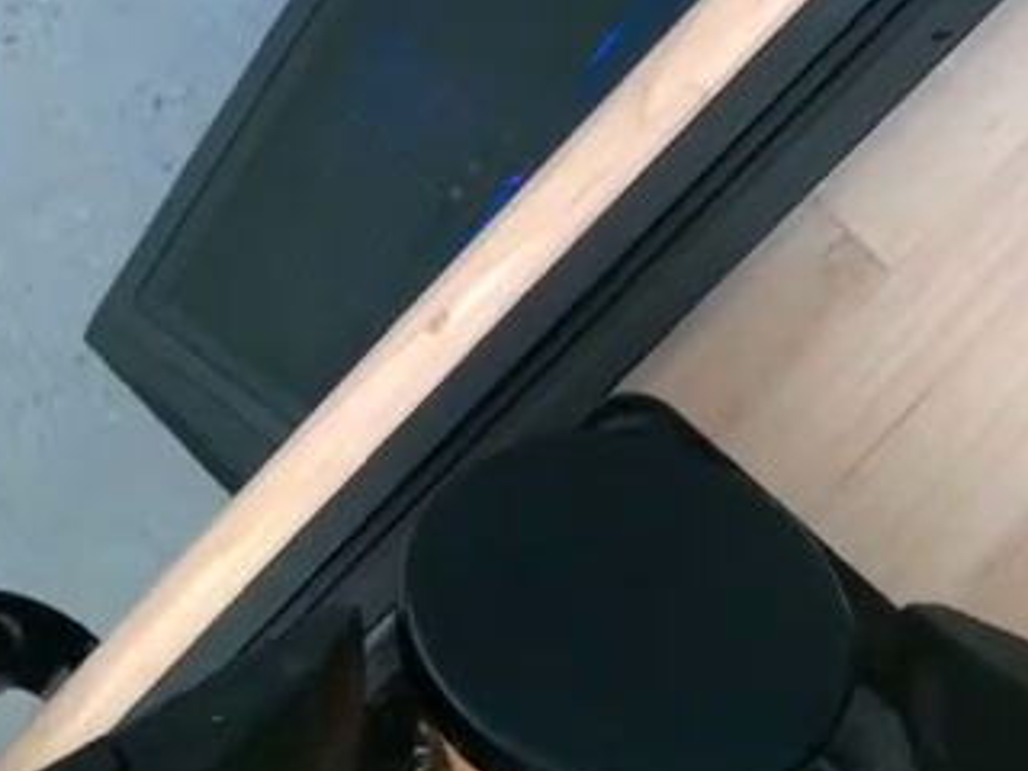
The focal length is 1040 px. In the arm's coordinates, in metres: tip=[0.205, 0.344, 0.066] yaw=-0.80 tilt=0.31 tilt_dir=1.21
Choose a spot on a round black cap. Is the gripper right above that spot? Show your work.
Round black cap: pixel (615, 624)
Where the gripper would land: (624, 640)
Offset right in the picture ~ 0.000 m
Offset up in the picture ~ 0.004 m
Picture right, in the arm's axes = (cos(yaw), sin(yaw)) = (cos(-0.80), sin(-0.80)) = (0.697, -0.717)
Picture up, in the arm's axes = (-sin(yaw), cos(yaw)) = (0.717, 0.697)
Move = offset right * picture right + offset up * picture up = 0.000 * (0.697, -0.717) + 0.004 * (0.717, 0.697) = (0.003, 0.003) m
Target = tip + move = (0.205, 0.344) + (0.003, 0.003) = (0.208, 0.347) m
Length of the move = sqrt(0.003**2 + 0.003**2) = 0.004 m
Lined up (within 0.02 m)? 0.004 < 0.02, so yes
